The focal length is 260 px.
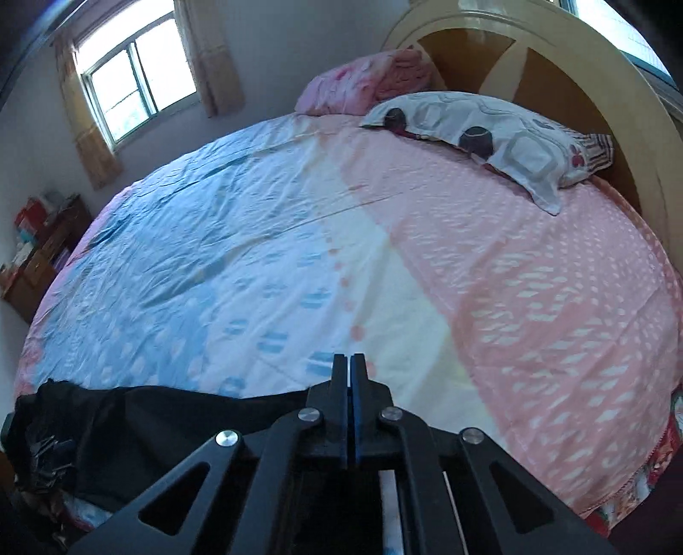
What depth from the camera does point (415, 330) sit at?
7.89 inches

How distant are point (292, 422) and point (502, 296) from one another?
0.204 m

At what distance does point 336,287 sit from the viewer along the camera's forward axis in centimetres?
26.2

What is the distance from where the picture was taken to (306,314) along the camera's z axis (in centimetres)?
24.5

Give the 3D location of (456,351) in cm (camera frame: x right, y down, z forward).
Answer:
(8.3, 4.2, 17.7)

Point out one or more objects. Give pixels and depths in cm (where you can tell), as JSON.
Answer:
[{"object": "low cabinet", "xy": [39, 252]}, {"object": "bedsheet", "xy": [299, 256], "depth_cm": 32.6}, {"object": "pants", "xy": [150, 419], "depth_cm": 18.0}, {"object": "curved headboard", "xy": [555, 56]}, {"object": "pink folded quilt", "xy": [367, 81], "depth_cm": 73.5}, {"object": "patterned pillow", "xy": [491, 124], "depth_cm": 36.6}]

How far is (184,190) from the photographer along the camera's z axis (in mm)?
677

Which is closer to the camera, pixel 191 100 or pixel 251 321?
pixel 251 321

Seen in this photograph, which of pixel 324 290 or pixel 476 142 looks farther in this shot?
pixel 476 142

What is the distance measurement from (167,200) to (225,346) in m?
0.713

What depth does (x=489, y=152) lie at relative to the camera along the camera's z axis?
0.384 m

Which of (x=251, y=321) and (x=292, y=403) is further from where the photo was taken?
(x=251, y=321)

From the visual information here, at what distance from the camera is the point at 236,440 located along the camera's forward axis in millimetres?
64

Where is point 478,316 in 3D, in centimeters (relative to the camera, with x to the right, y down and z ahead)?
(10.9, 1.8, 19.4)

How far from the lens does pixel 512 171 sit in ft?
1.130

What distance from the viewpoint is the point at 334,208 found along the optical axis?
41.4 cm

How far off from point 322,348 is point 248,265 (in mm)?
199

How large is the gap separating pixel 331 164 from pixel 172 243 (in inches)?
15.38
